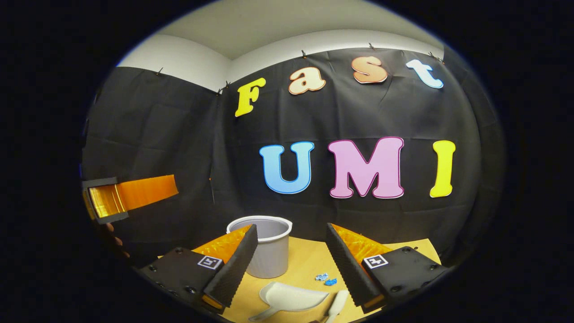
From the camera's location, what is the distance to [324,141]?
0.611 metres

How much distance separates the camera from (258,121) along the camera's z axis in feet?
2.535

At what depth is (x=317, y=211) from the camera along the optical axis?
643 millimetres

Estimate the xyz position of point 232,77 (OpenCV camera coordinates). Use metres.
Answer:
(-0.472, -0.850, 0.944)

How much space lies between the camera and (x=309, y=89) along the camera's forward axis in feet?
2.056

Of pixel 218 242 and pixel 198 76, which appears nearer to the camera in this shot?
pixel 218 242

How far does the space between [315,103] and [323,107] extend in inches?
2.01

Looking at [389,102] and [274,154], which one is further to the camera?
[274,154]

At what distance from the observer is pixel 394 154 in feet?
1.525

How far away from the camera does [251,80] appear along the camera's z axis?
0.802m

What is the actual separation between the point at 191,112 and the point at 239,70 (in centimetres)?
59.1

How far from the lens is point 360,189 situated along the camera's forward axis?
1.784ft

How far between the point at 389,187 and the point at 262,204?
660 mm

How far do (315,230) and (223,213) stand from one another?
25.07 inches

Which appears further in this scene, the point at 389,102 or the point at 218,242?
the point at 389,102

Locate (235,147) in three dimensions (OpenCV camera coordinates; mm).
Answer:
(-339, -128, 868)

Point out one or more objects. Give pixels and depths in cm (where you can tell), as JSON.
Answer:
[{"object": "wooden desktop", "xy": [310, 258], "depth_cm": 50.7}, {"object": "white dustpan", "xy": [291, 298]}, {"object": "grey garbage bin", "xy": [268, 249], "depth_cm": 35.0}, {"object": "small broom", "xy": [337, 304]}]

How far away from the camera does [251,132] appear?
0.796 metres
